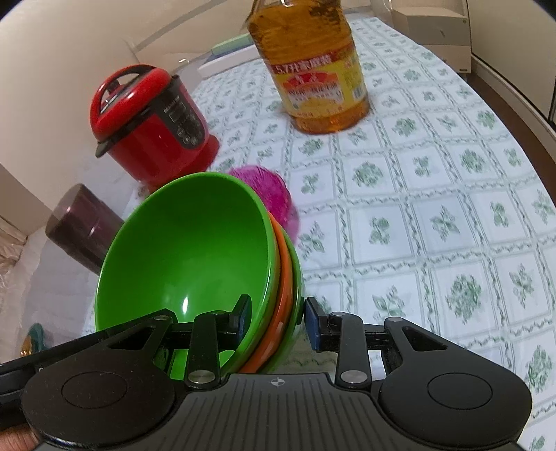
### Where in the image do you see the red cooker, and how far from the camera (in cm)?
x=146, y=121, 38.8 cm

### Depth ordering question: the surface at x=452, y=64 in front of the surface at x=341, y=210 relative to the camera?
no

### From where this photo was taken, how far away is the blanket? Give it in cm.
no blanket visible

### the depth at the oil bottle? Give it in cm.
~34.3 cm

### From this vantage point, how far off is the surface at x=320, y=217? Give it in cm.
~34.7 cm

